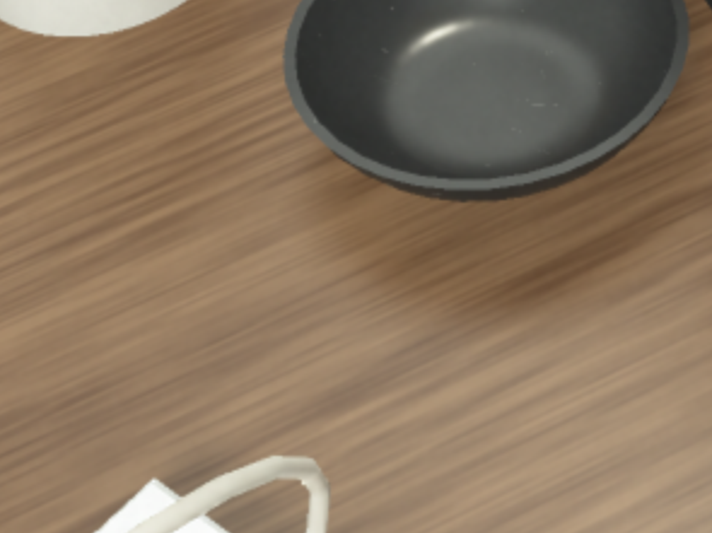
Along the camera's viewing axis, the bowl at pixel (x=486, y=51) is 21.9 inches out.
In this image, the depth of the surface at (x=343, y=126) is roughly 21.1 inches.
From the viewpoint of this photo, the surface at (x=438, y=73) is 21.8 inches away.
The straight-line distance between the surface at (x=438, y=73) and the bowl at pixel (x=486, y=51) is 0.5 inches.
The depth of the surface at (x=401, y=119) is 21.5 inches.
